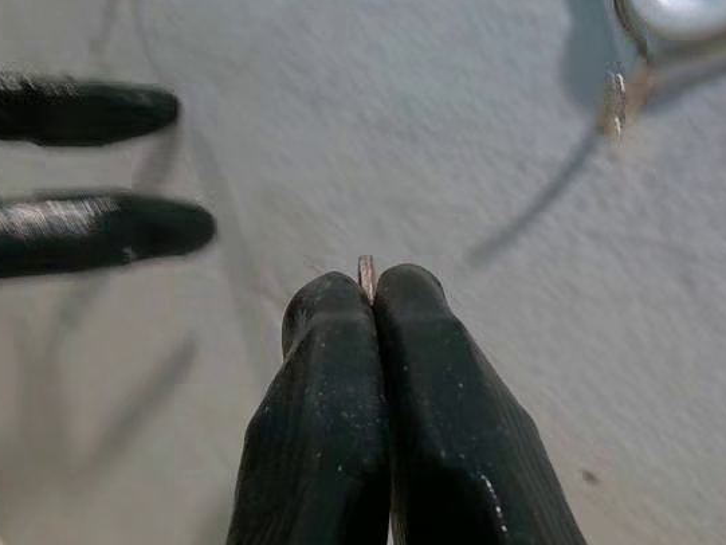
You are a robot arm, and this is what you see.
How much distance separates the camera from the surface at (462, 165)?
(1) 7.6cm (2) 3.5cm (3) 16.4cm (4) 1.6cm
(3) 16.4cm

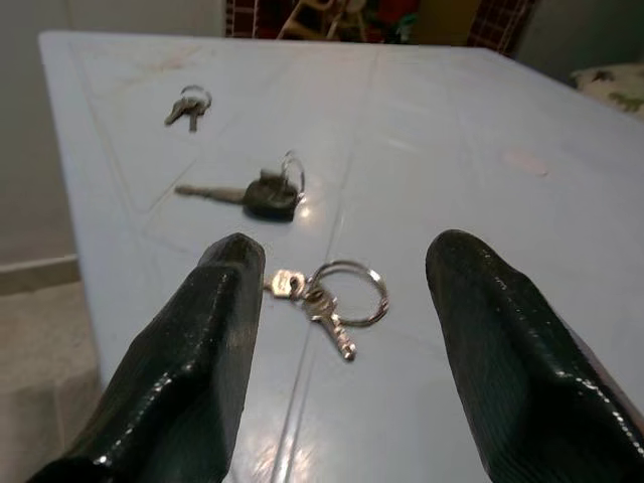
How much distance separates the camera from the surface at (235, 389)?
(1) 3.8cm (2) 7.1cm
(2) 7.1cm

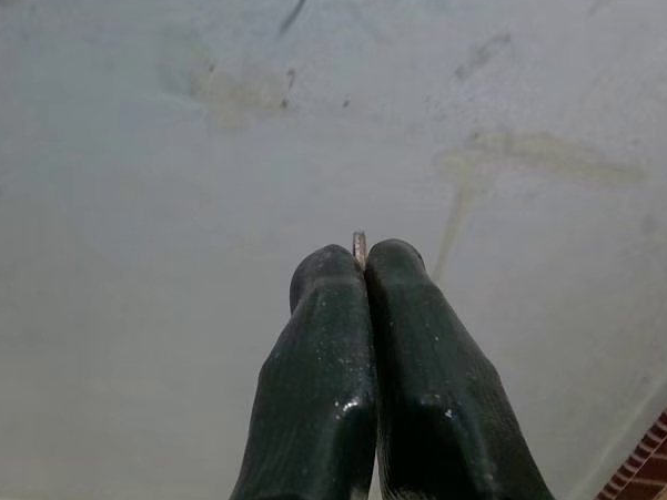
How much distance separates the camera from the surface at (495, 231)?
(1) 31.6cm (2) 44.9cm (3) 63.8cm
(2) 44.9cm

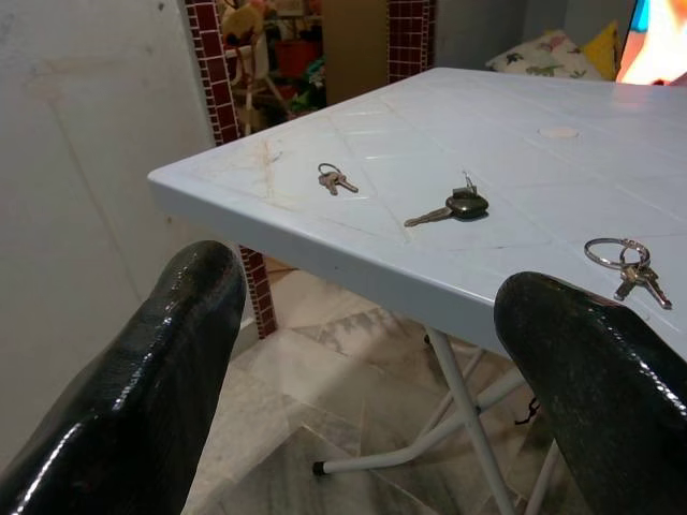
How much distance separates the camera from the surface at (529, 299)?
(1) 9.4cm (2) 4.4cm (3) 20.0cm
(1) 9.4cm

